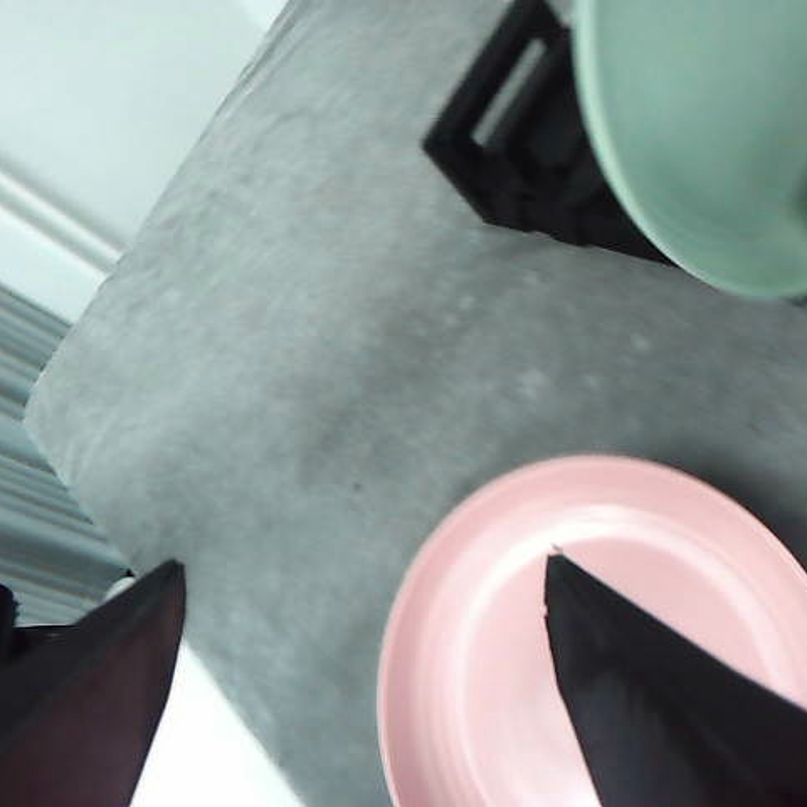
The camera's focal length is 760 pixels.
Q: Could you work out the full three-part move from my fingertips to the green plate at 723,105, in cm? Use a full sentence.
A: From the current fingertip position, the green plate at 723,105 is reached by moving 14.6 cm right, 7.2 cm up and 22.7 cm forward.
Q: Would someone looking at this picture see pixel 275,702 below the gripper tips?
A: Yes.
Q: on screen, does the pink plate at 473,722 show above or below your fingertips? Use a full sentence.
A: In the frame, the pink plate at 473,722 is below the fingertips.
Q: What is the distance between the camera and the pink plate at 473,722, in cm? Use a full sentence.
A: In camera coordinates, the pink plate at 473,722 has a depth of 35.7 cm.
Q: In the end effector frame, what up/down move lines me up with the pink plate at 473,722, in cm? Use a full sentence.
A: The up/down move of the end effector in its own frame that lines it up with the pink plate at 473,722 is 19.8 cm down.
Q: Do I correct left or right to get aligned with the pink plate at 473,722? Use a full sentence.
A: Relative to my fingers, the pink plate at 473,722 is on my right.
